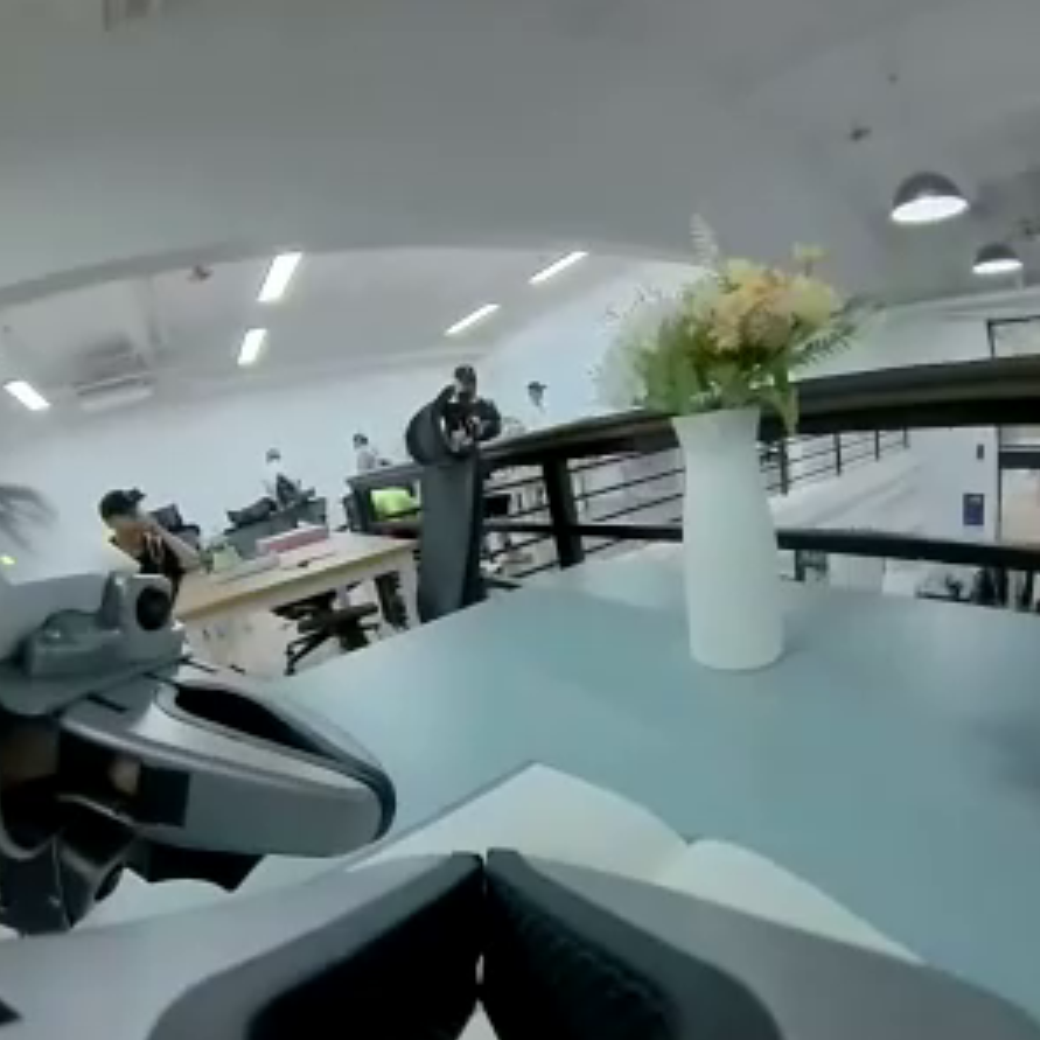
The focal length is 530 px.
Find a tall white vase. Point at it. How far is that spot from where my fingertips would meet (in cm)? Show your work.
Where the fingertips would meet: pixel (462, 842), depth ~ 10.7 cm
Tall white vase: pixel (730, 558), depth ~ 44.8 cm
Ahead = object depth - fingertip depth = 44.8 - 10.7 = 34.1 cm
Right of the fingertips ~ 21.7 cm
Down from the fingertips ~ -8.4 cm
Distance = sqrt(ahead**2 + right**2 + down**2) = sqrt(34.1**2 + 21.7**2 + (-8.4)**2) = 41.3 cm
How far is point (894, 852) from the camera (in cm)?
23.4
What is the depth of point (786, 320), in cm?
33.1
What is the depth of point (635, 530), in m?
1.047
